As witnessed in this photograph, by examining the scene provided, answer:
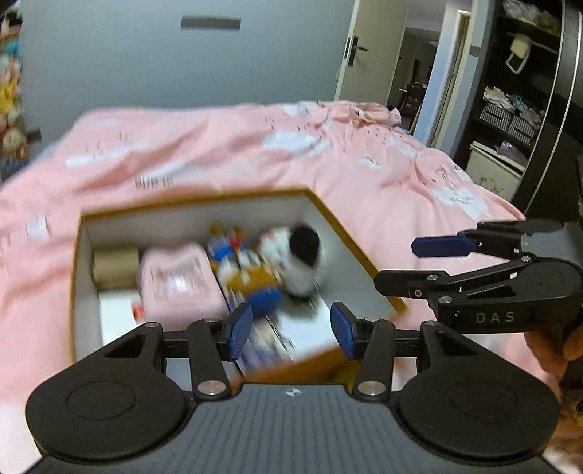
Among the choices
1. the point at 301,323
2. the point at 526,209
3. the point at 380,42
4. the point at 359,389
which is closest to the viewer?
the point at 359,389

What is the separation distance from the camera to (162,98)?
4.998 ft

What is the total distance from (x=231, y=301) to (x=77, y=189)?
15.68 inches

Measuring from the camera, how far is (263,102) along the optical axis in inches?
73.36

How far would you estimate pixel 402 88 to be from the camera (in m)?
3.75

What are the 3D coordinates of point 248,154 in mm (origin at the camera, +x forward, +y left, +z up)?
(601, 103, 208)

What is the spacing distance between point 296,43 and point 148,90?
44.61 inches

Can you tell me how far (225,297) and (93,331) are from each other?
0.15m

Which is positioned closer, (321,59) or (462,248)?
(462,248)

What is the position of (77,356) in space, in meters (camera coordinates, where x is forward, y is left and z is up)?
(0.149, 0.169, -0.088)

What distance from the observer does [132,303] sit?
10.64 inches

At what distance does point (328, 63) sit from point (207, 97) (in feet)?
3.23

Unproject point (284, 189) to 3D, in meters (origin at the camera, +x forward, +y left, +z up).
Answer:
(0.358, 0.011, 0.074)

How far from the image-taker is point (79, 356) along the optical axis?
0.508 feet

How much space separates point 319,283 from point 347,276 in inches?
1.57

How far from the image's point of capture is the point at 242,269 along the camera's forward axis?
0.30m

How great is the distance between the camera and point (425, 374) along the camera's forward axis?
0.199ft

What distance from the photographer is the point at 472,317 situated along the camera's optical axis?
0.353ft

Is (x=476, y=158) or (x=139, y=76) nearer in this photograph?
(x=139, y=76)

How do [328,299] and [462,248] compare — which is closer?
[462,248]

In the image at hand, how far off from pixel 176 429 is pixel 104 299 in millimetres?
293

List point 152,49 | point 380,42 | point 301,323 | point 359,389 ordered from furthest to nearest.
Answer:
point 380,42
point 152,49
point 301,323
point 359,389

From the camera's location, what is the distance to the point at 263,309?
308 mm
